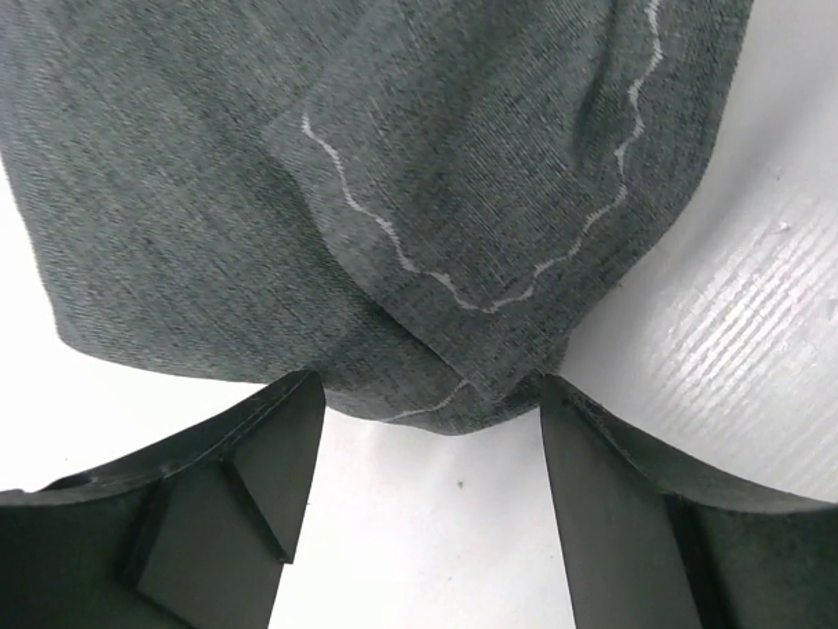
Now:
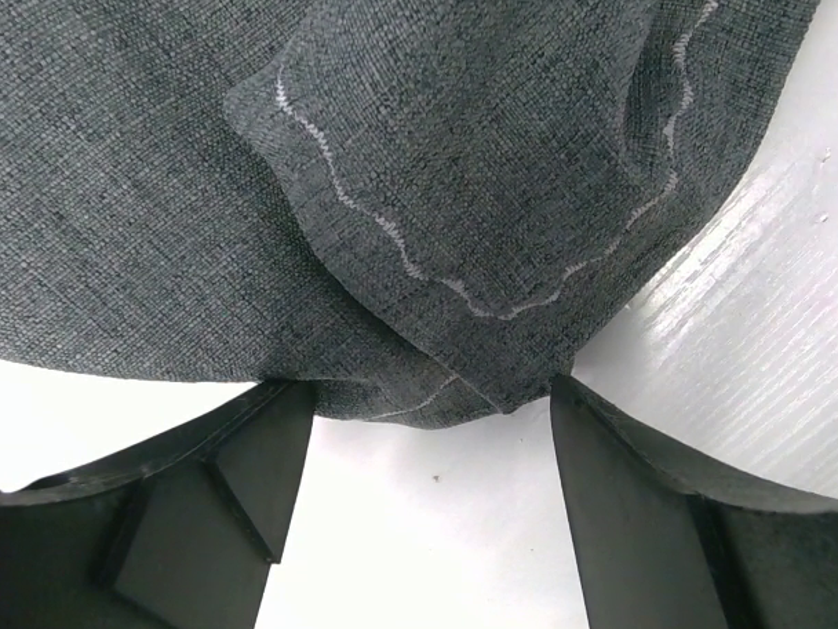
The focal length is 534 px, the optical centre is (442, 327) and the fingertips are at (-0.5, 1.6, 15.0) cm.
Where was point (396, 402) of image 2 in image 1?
[414, 399]
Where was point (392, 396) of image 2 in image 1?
[409, 393]
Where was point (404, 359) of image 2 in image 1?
[418, 359]
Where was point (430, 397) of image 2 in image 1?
[446, 400]
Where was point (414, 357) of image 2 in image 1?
[427, 359]
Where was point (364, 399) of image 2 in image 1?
[385, 395]
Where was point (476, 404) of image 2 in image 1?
[487, 411]
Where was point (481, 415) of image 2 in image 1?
[495, 422]
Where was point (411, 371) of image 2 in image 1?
[425, 370]
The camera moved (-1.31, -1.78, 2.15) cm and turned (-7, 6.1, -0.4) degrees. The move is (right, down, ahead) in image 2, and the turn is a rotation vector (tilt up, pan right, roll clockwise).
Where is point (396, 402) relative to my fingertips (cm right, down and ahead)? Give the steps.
Same point in image 1: (414, 399)
Lens distortion: small
Corrected for the turn = (414, 399) rotated by (7, -6.1, 0.4) degrees = (357, 333)
Parallax in y = 333 − 402 = -69 px
Pixels from centre = 333 − 327 = 6 px
Depth = (focal length × move down − pixels from centre × move ahead) ÷ parallax = (534 × (-1.78) − 6 × 2.15) ÷ (-69) = (-950.52 − 12.9) ÷ (-69) = -963.42 ÷ (-69) = 14.0 cm
Right of the camera = (x − centre x) × depth ÷ focal length = (396 − 442) × 14.0 ÷ 534 = -1.2 cm
Down from the camera = (y − centre y) × depth ÷ focal length = (402 − 327) × 14.0 ÷ 534 = 2.0 cm
From the fingertips = (right, down, depth) − fingertips = (-1.2, 2.0, 14.0) − (-0.5, 1.6, 15.0) = (-0.7, 0.4, -1.0) cm
If I closed now, would that point be between the fingertips? yes
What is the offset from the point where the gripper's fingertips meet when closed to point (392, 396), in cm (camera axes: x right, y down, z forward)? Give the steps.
Same point in image 1: (409, 393)
Lens distortion: small
Corrected for the turn = (409, 393) rotated by (7, -6.1, 0.4) degrees = (351, 327)
Parallax in y = 327 − 396 = -69 px
Pixels from centre = 327 − 327 = 0 px
Depth = (focal length × move down − pixels from centre × move ahead) ÷ parallax = (534 × (-1.78) − 0 × 2.15) ÷ (-69) = (-950.52 − 0) ÷ (-69) = -950.52 ÷ (-69) = 13.8 cm
Right of the camera = (x − centre x) × depth ÷ focal length = (392 − 442) × 13.8 ÷ 534 = -1.3 cm
Down from the camera = (y − centre y) × depth ÷ focal length = (396 − 327) × 13.8 ÷ 534 = 1.8 cm
From the fingertips = (right, down, depth) − fingertips = (-1.3, 1.8, 13.8) − (-0.5, 1.6, 15.0) = (-0.8, 0.2, -1.2) cm
If I closed now, would that point be between the fingertips? yes
